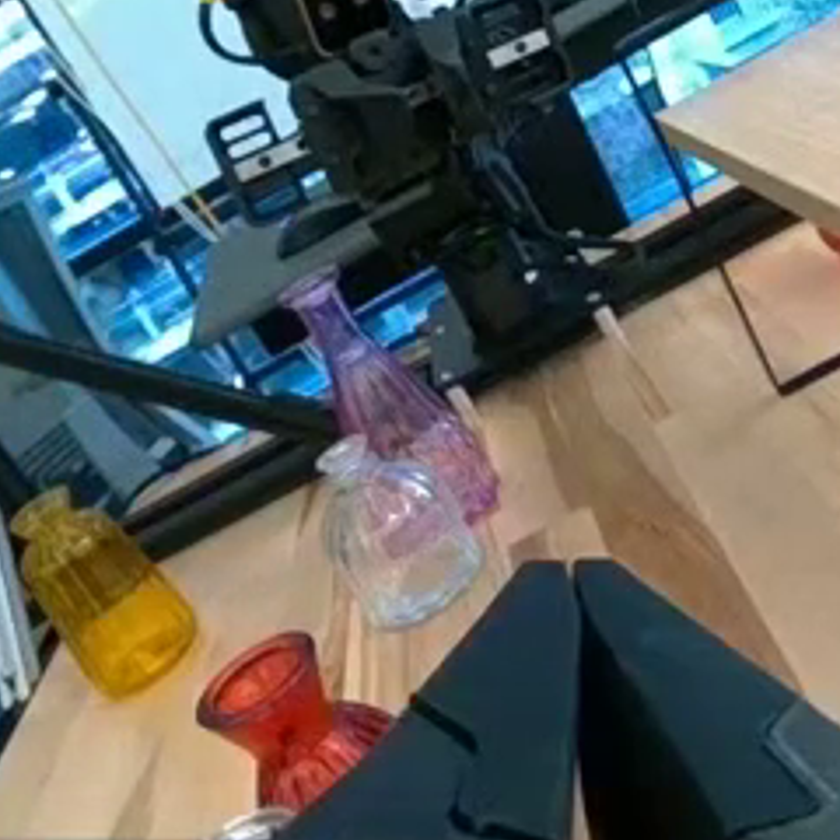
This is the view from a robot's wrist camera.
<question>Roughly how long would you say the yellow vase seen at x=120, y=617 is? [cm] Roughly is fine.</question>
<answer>12 centimetres.</answer>
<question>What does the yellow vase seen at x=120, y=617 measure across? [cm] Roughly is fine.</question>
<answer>6 centimetres.</answer>
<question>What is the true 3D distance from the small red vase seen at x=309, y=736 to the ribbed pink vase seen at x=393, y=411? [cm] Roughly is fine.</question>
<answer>27 centimetres.</answer>
